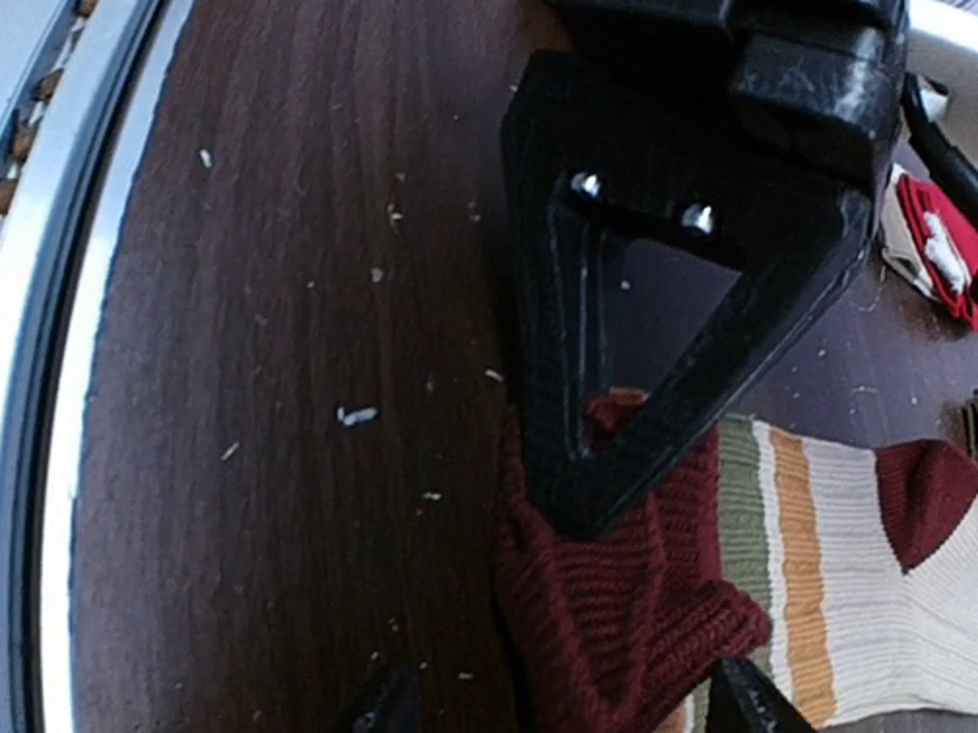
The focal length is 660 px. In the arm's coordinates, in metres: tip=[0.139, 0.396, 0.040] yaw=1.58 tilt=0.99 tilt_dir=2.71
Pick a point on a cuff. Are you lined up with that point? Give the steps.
Cuff: pixel (606, 600)
Going straight down, the gripper lands at: (475, 685)
Offset right in the image ≈ 0.013 m
Offset up in the image ≈ 0.016 m
Image right, in the arm's axes = (cos(yaw), sin(yaw)) = (cos(1.58), sin(1.58)) = (-0.009, 1.000)
Image up, in the arm's axes = (-sin(yaw), cos(yaw)) = (-1.000, -0.009)
Move = offset right · image right + offset up · image up = 0.013 · (-0.009, 1.000) + 0.016 · (-1.000, -0.009) = (-0.016, 0.013) m
Goal = tip + move = (0.139, 0.396) + (-0.016, 0.013) = (0.123, 0.409) m
Distance to move = √((-0.016)² + 0.013²) = 0.021 m
Lined up (within 0.02 m)? 0.021 ≥ 0.02, so no
